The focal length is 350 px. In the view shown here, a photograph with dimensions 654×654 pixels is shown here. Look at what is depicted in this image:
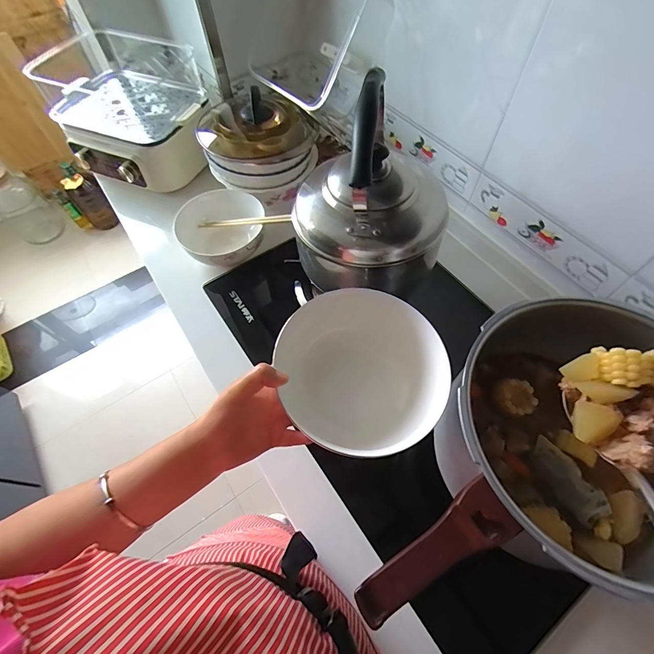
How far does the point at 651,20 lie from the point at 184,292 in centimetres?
140.9

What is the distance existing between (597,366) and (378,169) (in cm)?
33.8

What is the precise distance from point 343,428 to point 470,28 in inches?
28.59

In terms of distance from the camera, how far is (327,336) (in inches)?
15.97

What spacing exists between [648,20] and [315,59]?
28.02 inches

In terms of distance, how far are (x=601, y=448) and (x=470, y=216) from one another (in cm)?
53.4

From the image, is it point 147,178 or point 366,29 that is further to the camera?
point 147,178

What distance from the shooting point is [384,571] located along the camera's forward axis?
0.296 m

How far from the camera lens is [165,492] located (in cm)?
32.5

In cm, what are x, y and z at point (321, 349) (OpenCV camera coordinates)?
(-0.7, 2.6, 40.7)

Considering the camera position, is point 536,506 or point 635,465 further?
point 536,506

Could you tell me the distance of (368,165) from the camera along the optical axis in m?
0.384

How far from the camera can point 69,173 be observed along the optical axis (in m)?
1.662

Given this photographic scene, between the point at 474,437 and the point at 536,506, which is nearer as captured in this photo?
the point at 474,437

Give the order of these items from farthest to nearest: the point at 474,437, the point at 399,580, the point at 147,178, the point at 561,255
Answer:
the point at 147,178 → the point at 561,255 → the point at 474,437 → the point at 399,580

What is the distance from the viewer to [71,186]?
1.695 meters

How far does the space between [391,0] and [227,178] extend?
43.7 centimetres

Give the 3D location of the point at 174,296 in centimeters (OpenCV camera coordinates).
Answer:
(-60.8, -12.1, 140.8)

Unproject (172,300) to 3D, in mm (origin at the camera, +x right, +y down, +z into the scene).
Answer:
(-618, -108, 1416)

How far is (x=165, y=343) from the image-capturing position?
1536 mm

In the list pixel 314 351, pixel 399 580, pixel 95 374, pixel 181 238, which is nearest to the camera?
pixel 399 580

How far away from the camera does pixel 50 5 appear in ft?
5.432

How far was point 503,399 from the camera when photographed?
46.6cm
